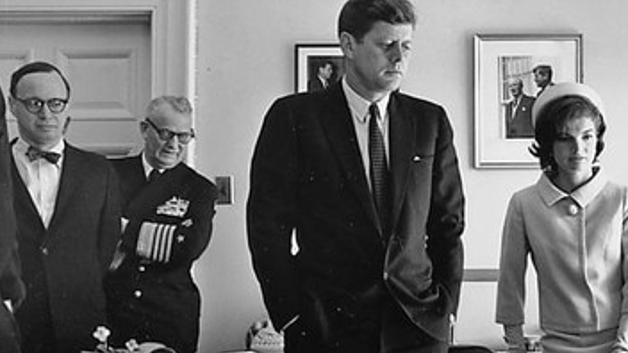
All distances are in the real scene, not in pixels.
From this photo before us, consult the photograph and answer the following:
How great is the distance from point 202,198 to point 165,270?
398mm

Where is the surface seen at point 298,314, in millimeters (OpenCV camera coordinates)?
(-41, 380, 3635)

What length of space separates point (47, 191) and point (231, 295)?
1.54 metres

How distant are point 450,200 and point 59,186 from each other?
108 cm

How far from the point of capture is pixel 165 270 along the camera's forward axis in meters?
3.91

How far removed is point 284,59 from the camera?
4.68m

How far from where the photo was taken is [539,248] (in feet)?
11.5

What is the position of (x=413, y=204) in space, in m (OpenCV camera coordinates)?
(0.27, 0.08, 3.64)

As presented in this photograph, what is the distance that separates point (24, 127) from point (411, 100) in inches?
45.4

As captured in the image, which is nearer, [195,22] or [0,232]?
[0,232]

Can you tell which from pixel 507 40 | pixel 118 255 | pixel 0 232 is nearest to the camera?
pixel 0 232

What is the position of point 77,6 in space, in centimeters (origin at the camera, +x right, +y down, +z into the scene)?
(-78, -56, 441)

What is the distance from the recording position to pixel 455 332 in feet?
15.2

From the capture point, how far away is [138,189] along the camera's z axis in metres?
3.73

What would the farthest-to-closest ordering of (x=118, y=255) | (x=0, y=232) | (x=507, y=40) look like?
1. (x=507, y=40)
2. (x=118, y=255)
3. (x=0, y=232)

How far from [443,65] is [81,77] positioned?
4.38 feet

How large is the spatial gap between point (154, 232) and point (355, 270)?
61 centimetres

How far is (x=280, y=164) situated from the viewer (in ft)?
12.1

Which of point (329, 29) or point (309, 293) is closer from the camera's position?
point (309, 293)

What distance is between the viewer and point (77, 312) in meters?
3.35

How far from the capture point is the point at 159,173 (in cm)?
394

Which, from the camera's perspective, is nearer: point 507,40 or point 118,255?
point 118,255

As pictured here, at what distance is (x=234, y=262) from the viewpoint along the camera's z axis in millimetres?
4654
